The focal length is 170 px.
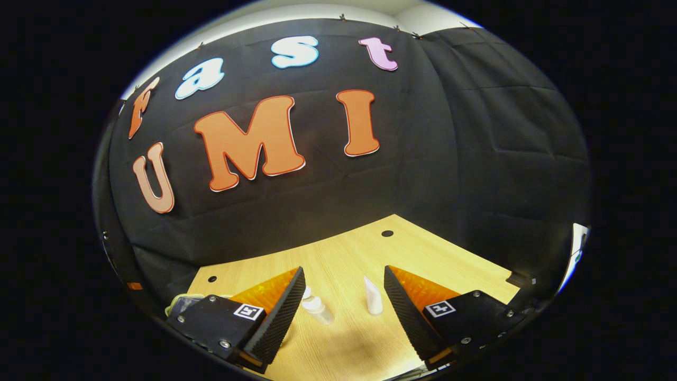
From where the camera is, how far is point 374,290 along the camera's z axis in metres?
0.305

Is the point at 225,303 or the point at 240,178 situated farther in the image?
the point at 240,178

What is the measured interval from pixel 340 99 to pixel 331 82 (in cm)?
8.8

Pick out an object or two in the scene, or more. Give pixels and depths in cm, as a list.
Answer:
- pump bottle [318,309]: 29.4 cm
- tube [373,302]: 31.5 cm

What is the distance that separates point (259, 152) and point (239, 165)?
0.091 meters

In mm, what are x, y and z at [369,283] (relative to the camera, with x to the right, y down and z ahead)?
(63, 212, 310)

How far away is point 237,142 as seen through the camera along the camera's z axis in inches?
18.68

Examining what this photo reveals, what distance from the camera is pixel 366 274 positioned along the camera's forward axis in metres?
0.491

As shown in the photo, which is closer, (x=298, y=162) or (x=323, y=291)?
(x=323, y=291)

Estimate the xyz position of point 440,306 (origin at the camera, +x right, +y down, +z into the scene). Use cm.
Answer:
(5.6, 7.0, 6.1)

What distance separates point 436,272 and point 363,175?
1.662 ft

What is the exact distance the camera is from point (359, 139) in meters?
0.634

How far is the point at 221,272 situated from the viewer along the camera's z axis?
0.564 metres

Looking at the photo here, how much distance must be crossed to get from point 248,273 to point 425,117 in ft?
3.714

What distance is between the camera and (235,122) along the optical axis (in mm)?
445

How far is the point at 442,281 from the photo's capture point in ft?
1.225

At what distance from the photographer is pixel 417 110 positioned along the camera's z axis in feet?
2.197
